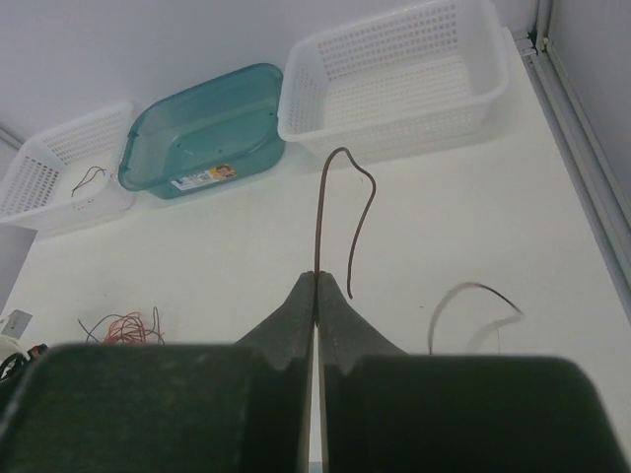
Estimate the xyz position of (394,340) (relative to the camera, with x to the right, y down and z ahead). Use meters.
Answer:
(0.103, 0.130, 0.505)

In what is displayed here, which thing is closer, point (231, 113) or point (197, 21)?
point (197, 21)

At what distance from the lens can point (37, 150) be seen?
3.132 feet

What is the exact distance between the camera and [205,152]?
2.772 ft

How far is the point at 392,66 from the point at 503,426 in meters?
0.811

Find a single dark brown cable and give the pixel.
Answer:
(321, 197)

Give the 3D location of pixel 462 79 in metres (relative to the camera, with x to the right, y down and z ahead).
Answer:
(0.262, -0.291, 0.683)

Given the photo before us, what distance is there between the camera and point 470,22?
65.3 centimetres

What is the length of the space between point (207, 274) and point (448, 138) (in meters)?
0.461

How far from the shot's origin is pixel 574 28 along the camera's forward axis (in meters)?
0.594

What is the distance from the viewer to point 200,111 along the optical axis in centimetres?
86.4

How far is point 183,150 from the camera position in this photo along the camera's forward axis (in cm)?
87.8

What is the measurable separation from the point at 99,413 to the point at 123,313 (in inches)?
29.48

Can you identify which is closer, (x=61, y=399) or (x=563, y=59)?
(x=61, y=399)

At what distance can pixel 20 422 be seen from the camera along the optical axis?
0.100 ft

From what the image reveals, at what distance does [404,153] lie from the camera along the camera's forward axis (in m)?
0.639

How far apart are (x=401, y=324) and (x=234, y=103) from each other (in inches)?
24.08

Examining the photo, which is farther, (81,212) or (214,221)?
(81,212)
